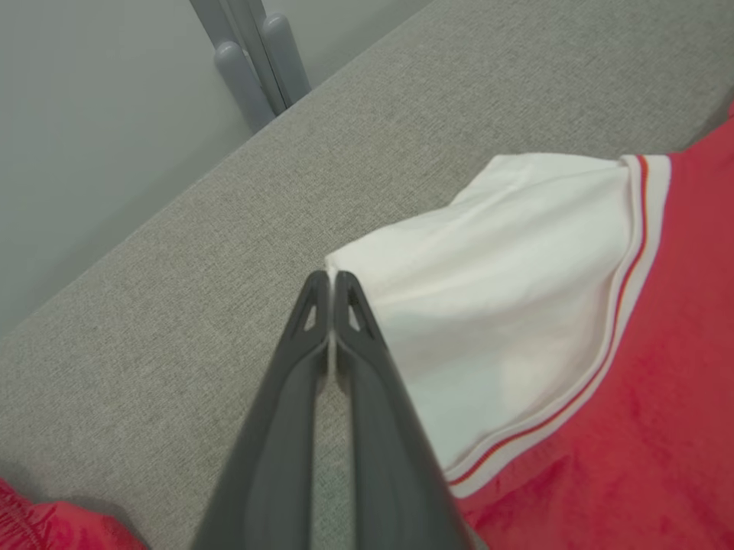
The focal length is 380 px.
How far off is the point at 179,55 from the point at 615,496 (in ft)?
1.715

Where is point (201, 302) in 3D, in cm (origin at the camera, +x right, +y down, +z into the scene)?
(-9.6, 1.6, 20.7)

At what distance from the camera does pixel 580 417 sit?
0.168 metres

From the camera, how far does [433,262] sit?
0.164m

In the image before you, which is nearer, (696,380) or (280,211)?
(696,380)

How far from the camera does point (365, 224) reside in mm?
212

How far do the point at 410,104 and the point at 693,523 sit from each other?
24.7cm

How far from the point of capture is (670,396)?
167mm

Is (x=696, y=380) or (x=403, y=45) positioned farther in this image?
(x=403, y=45)

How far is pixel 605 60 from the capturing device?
0.240 metres

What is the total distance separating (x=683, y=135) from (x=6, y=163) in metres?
0.581

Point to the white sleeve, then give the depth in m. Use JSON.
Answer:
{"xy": [504, 305], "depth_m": 0.168}

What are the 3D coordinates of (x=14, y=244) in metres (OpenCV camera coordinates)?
(-0.455, -0.038, 0.420)

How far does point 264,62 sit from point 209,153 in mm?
152

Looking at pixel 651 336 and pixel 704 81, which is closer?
pixel 651 336

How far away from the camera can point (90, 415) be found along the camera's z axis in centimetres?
18.9

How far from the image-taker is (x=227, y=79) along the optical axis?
0.461 metres

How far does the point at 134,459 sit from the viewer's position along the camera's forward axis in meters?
0.178
